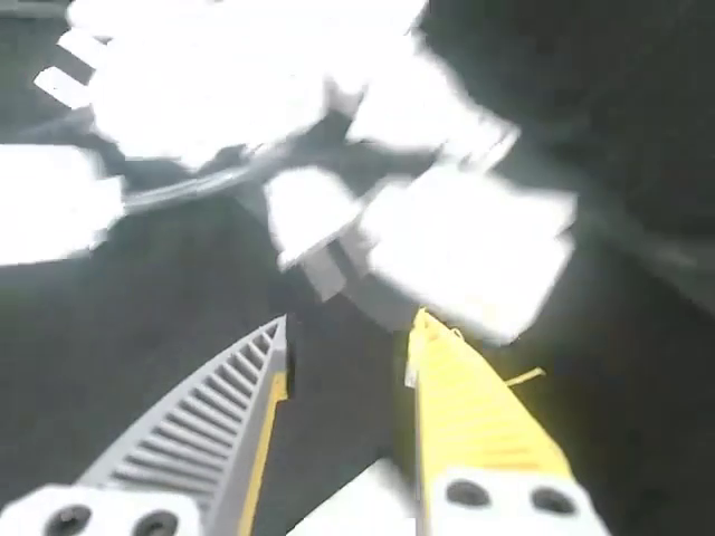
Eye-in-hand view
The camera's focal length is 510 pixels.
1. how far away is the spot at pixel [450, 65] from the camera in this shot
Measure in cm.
Estimated at 15.6cm.
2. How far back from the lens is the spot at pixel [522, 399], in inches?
6.6in, roughly.
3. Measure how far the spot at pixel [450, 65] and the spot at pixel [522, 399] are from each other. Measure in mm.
I'd say 109mm.
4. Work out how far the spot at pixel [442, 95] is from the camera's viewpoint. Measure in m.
Roughly 0.157m from the viewpoint.
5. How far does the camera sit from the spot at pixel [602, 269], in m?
It's 0.164m away.
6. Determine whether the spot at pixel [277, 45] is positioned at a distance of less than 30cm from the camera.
yes
